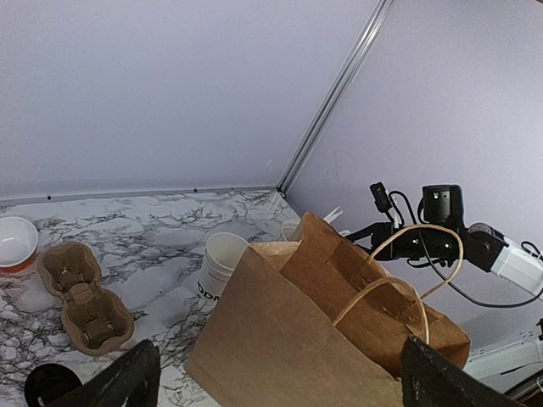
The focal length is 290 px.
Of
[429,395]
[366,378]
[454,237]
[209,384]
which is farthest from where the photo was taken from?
[454,237]

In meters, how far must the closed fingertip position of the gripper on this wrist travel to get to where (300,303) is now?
0.131

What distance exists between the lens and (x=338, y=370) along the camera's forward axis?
21.1 cm

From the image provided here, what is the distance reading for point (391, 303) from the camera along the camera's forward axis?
0.311 m

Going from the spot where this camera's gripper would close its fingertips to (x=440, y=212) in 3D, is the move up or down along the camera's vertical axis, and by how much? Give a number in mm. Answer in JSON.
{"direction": "up", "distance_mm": 48}

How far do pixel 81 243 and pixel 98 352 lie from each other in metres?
0.207

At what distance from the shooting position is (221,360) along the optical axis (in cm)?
31.4

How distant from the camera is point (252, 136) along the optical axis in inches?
31.76

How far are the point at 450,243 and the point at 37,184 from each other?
0.837 m

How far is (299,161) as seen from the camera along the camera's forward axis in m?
0.979

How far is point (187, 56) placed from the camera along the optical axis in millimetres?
537

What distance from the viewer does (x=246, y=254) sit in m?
0.244

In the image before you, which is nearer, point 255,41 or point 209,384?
point 209,384

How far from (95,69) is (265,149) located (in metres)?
0.554

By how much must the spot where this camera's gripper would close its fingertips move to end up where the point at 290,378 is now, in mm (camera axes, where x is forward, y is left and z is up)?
(156, -13, -114)

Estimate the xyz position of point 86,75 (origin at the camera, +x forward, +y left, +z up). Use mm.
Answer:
(430, 370, 258)

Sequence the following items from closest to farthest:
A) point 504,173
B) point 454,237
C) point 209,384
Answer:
point 209,384, point 454,237, point 504,173

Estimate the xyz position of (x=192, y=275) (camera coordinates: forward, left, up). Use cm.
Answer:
(55.9, 17.3, -13.7)

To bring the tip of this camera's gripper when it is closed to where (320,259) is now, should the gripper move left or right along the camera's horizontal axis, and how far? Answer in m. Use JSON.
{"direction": "right", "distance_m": 0.052}

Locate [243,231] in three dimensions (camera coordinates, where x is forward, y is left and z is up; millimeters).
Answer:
(743, 86, -57)

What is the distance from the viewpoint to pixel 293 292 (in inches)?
8.78

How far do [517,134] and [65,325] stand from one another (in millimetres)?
952

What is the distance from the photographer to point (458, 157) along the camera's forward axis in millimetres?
612

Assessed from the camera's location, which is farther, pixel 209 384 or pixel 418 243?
pixel 418 243

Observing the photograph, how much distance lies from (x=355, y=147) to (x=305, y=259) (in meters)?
0.578

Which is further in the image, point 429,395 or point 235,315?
point 235,315

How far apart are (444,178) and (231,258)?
0.556 meters
